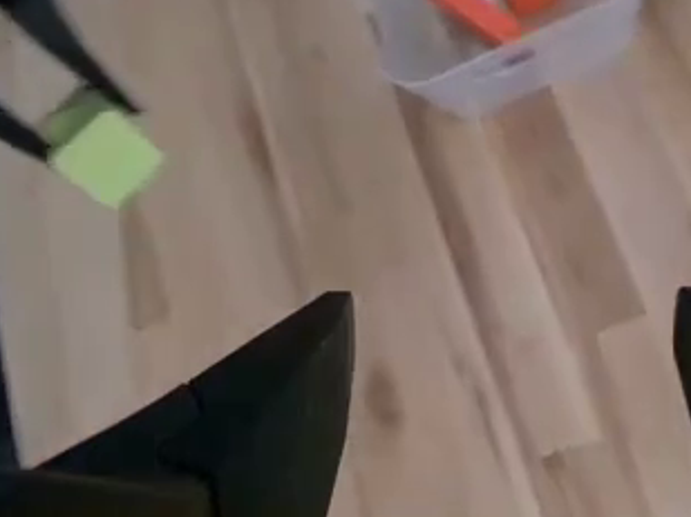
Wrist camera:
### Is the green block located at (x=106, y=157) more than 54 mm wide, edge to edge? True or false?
false

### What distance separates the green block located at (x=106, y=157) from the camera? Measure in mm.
The depth is 271 mm.

